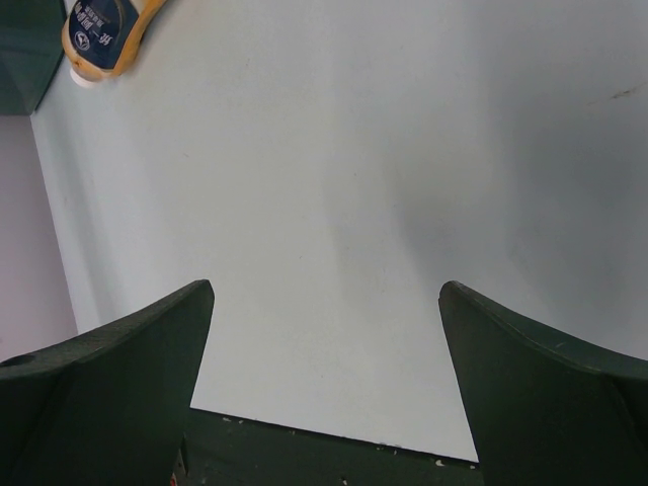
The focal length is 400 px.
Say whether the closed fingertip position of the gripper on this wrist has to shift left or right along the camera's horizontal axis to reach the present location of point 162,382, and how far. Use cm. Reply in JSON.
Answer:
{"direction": "left", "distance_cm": 4.4}

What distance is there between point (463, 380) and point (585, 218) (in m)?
0.091

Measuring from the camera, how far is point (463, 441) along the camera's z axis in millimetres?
215

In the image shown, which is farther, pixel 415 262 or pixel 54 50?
pixel 54 50

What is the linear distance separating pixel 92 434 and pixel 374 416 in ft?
0.681

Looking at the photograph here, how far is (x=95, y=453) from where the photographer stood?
78mm

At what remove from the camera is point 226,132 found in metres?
0.319

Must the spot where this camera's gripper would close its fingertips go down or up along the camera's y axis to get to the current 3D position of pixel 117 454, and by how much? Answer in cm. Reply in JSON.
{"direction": "down", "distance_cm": 2.9}

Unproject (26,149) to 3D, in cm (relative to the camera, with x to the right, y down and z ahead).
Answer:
(-57.2, -18.2, 74.2)

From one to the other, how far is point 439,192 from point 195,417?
0.373 meters

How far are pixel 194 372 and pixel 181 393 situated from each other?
12 millimetres

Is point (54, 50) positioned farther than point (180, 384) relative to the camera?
Yes

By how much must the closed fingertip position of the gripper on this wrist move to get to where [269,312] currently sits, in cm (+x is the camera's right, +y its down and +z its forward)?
(-4.5, 3.6, 16.5)

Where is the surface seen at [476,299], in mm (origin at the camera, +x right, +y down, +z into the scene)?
(45, 16, 121)

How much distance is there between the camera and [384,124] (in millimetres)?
220

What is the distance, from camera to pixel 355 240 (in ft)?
0.806

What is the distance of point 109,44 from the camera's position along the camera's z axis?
363mm

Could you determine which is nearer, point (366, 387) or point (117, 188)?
point (366, 387)

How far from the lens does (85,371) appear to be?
0.075 m

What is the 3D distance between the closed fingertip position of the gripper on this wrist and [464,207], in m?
0.090

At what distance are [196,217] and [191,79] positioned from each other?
12.1 centimetres

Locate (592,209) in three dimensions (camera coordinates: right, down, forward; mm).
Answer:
(108, -15, 160)

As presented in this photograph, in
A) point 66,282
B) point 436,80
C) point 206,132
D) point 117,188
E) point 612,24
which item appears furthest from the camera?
point 66,282

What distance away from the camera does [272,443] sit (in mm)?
337

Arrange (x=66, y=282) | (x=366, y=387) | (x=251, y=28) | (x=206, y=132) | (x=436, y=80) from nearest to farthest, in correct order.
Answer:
(x=436, y=80), (x=366, y=387), (x=251, y=28), (x=206, y=132), (x=66, y=282)

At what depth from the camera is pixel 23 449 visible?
0.063m
